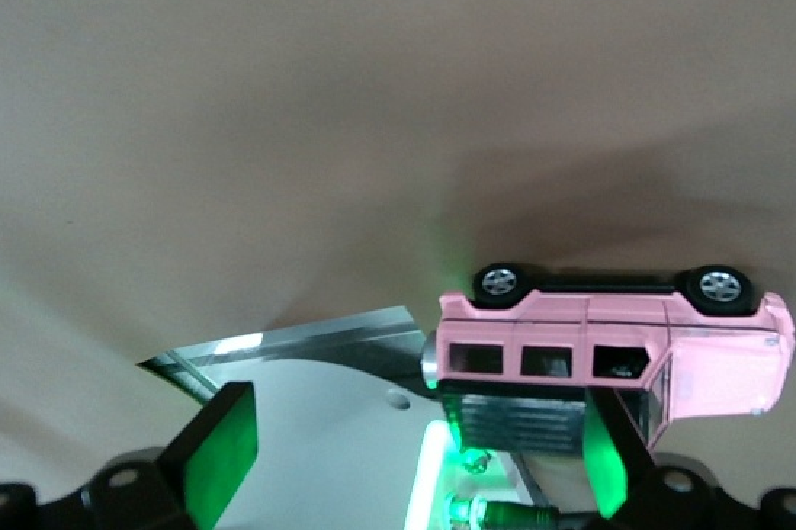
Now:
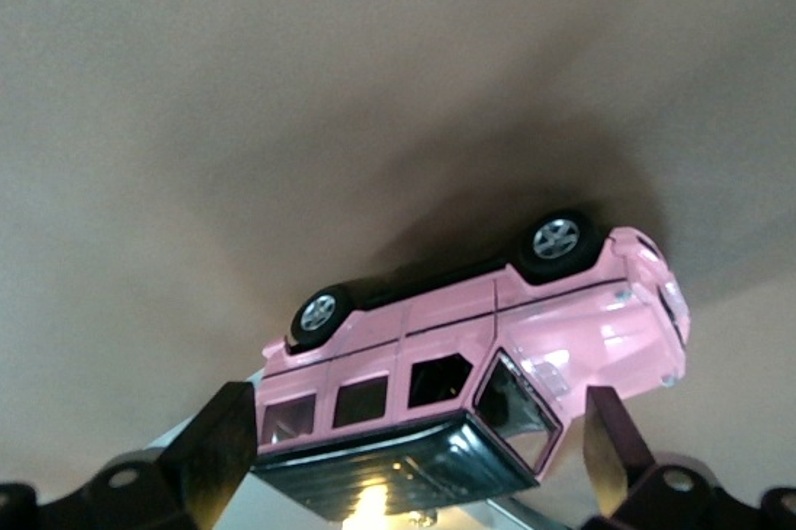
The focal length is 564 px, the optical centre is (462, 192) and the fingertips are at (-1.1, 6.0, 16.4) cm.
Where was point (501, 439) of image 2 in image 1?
[645, 418]
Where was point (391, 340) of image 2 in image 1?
[573, 322]
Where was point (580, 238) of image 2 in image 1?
[741, 293]
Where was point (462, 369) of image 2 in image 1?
[635, 359]
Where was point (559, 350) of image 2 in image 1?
[704, 366]
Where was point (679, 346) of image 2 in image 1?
[779, 388]
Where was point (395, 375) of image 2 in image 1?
[579, 349]
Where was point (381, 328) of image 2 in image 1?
[562, 310]
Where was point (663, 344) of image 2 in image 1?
[774, 384]
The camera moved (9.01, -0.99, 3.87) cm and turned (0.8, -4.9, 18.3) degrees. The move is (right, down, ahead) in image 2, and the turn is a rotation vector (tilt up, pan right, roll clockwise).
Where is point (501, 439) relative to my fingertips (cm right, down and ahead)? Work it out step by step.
In image 1: (645, 418)
Lens distortion: small
Without the rotation = (645, 418) rotated by (-0.8, 4.9, -18.3) degrees = (767, 356)
Shift in x = 767 − 501 = 266 px
Pixels from centre = 767 − 462 = 305 px
Depth = (focal length × move right − pixels from centre × move ahead) / shift = (564 × 9.01 − 305 × 3.87) / 266 = (5081.64 − 1180.35) / 266 = 3901.29 / 266 = 14.7 cm
Right of the camera = (x − centre x) × depth / focal length = (501 − 462) × 14.7 / 564 = 1.0 cm
Down from the camera = (y − centre y) × depth / focal length = (439 − 192) × 14.7 / 564 = 6.4 cm
Offset = (right, down, depth) − fingertips = (1.0, 6.4, 14.7) − (-1.1, 6.0, 16.4) = (2.1, 0.4, -1.7) cm
Between the fingers? maybe
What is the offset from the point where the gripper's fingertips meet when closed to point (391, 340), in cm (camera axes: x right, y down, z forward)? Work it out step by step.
In image 1: (573, 322)
Lens distortion: small
Without the rotation = (573, 322) rotated by (-0.8, 4.9, -18.3) degrees = (661, 283)
Shift in x = 661 − 391 = 270 px
Pixels from centre = 661 − 462 = 199 px
Depth = (focal length × move right − pixels from centre × move ahead) / shift = (564 × 9.01 − 199 × 3.87) / 270 = (5081.64 − 770.13) / 270 = 4311.51 / 270 = 16.0 cm
Right of the camera = (x − centre x) × depth / focal length = (391 − 462) × 16.0 / 564 = -2.0 cm
Down from the camera = (y − centre y) × depth / focal length = (340 − 192) × 16.0 / 564 = 4.2 cm
Offset = (right, down, depth) − fingertips = (-2.0, 4.2, 16.0) − (-1.1, 6.0, 16.4) = (-0.9, -1.8, -0.4) cm
Between the fingers? no
